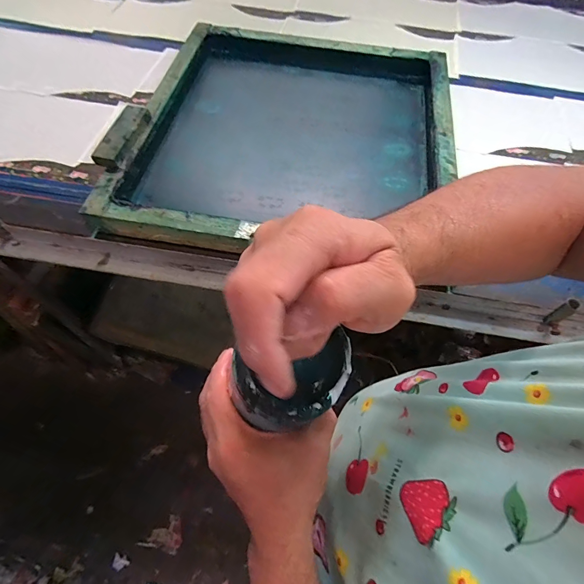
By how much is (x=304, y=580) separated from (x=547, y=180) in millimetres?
359

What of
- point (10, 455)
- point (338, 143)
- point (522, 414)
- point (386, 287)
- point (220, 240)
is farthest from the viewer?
point (10, 455)

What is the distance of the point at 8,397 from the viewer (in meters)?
1.494

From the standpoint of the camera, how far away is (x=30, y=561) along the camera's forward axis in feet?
3.876

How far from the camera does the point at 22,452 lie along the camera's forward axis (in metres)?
1.360

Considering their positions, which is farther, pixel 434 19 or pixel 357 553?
pixel 434 19

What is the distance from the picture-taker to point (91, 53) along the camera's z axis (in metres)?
0.940

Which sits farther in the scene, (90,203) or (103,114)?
(103,114)

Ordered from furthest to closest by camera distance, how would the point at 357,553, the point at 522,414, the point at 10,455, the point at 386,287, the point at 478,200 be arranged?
the point at 10,455 > the point at 357,553 > the point at 478,200 > the point at 522,414 > the point at 386,287

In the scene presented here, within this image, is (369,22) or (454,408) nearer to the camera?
(454,408)

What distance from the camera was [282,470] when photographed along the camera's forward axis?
28.5 centimetres

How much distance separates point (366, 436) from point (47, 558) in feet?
4.714

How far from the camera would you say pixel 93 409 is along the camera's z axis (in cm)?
142.3

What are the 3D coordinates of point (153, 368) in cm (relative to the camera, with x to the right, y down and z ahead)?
(-58.0, 32.1, 149.1)

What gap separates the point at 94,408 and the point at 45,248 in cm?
103.4

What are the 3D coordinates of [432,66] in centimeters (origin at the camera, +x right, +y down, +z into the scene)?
(34.3, -55.0, 86.5)

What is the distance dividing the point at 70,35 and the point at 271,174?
2.525ft

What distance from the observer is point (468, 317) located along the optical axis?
1.875ft

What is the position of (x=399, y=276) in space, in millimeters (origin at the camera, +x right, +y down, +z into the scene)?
(49, -7, 161)

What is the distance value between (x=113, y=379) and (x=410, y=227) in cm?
153.6

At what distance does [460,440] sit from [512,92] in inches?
37.95

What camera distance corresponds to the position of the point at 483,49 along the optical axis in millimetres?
1032

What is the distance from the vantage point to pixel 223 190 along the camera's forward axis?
0.680 metres
